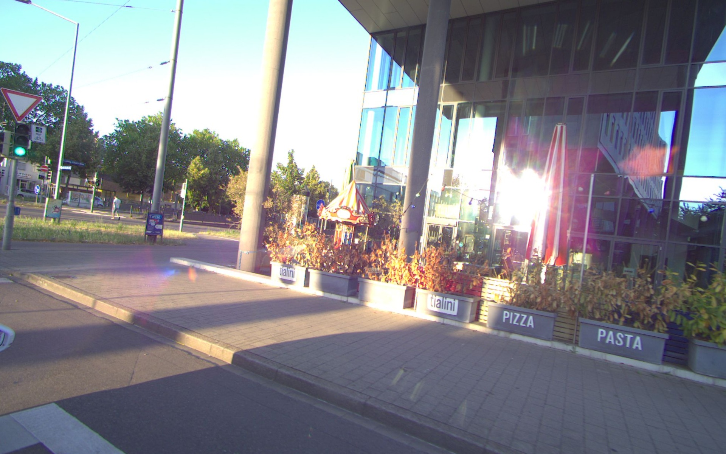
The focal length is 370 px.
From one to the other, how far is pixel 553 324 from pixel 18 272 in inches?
375

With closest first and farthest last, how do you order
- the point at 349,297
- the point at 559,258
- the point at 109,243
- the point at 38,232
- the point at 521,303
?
1. the point at 521,303
2. the point at 349,297
3. the point at 559,258
4. the point at 38,232
5. the point at 109,243

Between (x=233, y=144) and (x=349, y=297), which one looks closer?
(x=349, y=297)

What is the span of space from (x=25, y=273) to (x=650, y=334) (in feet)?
33.3

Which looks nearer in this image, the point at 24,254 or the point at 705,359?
the point at 705,359

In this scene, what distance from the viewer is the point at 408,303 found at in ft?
22.7

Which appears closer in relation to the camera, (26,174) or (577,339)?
(577,339)

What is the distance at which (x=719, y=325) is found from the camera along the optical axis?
4.63 meters

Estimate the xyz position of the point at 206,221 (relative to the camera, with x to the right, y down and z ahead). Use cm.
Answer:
(-1654, -157, 3909)

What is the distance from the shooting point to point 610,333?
5.23 metres

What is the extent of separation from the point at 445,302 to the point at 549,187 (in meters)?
4.49

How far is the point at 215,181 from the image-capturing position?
6469 centimetres

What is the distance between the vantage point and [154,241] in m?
15.4

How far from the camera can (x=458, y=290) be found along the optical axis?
6.60m

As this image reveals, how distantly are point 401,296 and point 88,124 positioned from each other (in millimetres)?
57217

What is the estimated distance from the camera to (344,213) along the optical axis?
979cm

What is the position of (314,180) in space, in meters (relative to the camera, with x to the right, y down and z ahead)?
(-7.12, -7.79, 53.37)

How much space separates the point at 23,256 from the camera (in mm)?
9274

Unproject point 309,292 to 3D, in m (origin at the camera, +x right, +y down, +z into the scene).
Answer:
(-1.18, 1.13, 7.98)

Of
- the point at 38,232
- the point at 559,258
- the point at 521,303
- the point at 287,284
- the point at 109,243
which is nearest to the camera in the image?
the point at 521,303

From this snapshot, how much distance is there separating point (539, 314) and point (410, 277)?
212 centimetres

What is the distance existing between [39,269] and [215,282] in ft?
11.4

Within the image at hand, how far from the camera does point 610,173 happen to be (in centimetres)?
1265
